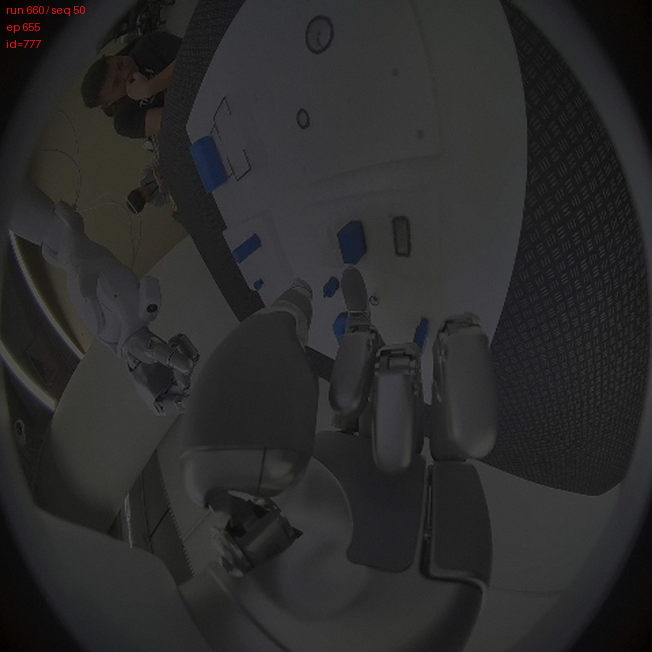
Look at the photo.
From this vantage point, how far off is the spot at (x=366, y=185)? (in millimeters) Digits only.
111
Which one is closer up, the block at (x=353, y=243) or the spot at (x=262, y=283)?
block at (x=353, y=243)
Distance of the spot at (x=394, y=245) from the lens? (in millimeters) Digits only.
122
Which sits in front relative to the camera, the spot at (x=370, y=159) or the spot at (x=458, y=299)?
spot at (x=370, y=159)
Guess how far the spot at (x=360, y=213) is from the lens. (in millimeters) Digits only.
125
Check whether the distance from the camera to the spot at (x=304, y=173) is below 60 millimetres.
No.
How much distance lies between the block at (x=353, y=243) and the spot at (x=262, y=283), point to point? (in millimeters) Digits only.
200
